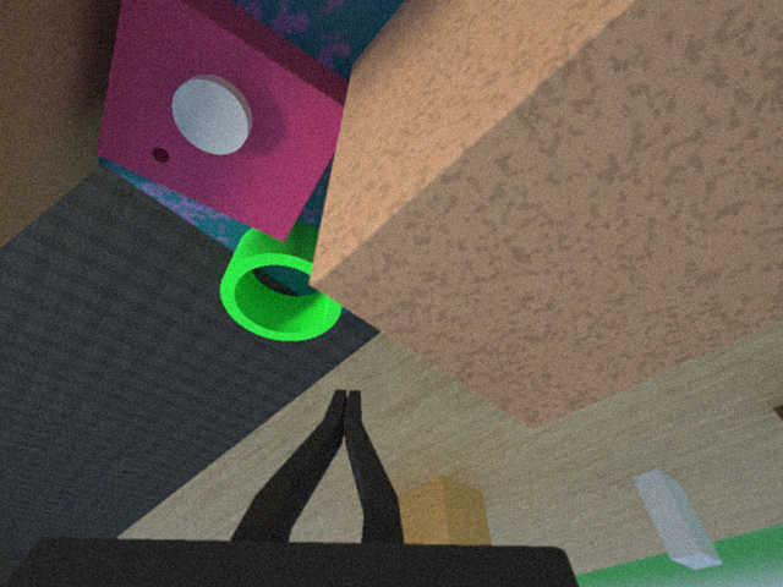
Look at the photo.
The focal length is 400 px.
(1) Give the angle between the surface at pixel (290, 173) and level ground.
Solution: 0 degrees.
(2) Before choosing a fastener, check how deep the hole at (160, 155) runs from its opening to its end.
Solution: 0.5 in.
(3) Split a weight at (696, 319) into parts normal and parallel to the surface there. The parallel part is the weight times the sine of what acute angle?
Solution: 0 degrees.
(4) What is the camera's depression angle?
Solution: 48 degrees.
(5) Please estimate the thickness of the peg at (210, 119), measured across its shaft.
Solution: 1.6 in.
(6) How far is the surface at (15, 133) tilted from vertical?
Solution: 0 degrees.
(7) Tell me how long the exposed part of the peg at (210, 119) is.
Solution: 0.4 in.
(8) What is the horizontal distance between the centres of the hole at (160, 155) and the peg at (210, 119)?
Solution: 1.9 in.
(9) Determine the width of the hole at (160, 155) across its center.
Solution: 0.4 in.
